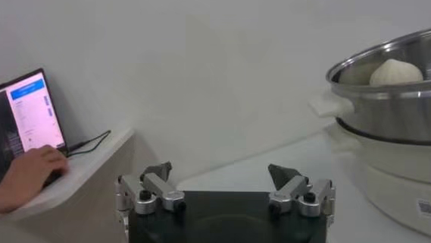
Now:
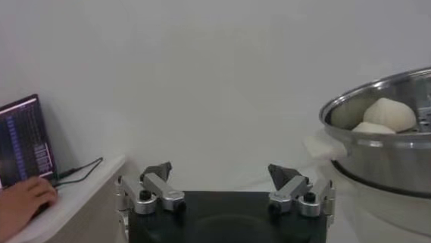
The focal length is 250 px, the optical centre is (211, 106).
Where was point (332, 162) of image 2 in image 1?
[338, 121]
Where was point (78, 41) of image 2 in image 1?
[80, 13]
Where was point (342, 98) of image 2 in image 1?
[350, 60]
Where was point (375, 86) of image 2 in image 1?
[384, 47]
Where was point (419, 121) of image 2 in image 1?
[426, 82]
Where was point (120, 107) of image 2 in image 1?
[125, 79]
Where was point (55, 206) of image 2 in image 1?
[68, 175]
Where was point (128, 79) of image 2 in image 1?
[132, 50]
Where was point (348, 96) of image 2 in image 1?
[356, 59]
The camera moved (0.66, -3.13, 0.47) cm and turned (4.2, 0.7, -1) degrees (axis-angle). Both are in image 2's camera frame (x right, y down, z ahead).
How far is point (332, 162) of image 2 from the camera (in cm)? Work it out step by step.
Same point in image 1: (338, 121)
Lens distortion: small
Without the rotation = (338, 121) rotated by (-4.2, -0.7, 1) degrees = (335, 142)
Shift in y = 142 − 162 = -20 px
Pixels from centre = 142 − 106 = 36 px
Depth = (focal length × move down − pixels from centre × move ahead) ÷ shift = (250 × (-3.13) − 36 × 0.47) ÷ (-20) = (-782.5 − 16.92) ÷ (-20) = -799.42 ÷ (-20) = 40.0 cm
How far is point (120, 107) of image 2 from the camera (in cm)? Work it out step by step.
Same point in image 1: (125, 79)
Lens distortion: small
Without the rotation = (125, 79) rotated by (-4.2, -0.7, 1) degrees = (122, 96)
Shift in y = 96 − 107 = -11 px
Pixels from centre = 96 − 106 = -10 px
Depth = (focal length × move down − pixels from centre × move ahead) ÷ shift = (250 × (-3.13) − (-10) × 0.47) ÷ (-11) = (-782.5 − (-4.7)) ÷ (-11) = -777.8 ÷ (-11) = 70.7 cm
